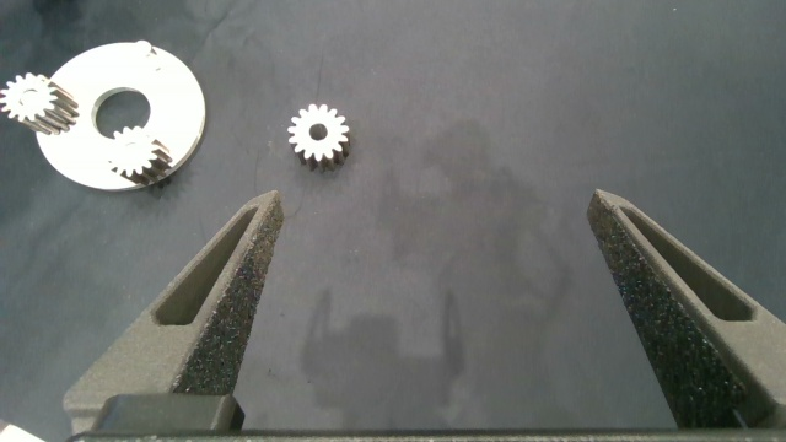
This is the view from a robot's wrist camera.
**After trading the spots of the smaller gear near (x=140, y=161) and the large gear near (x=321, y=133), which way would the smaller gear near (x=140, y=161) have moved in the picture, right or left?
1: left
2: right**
2

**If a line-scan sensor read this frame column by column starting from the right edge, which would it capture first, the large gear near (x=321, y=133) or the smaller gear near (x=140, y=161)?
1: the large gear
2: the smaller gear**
1

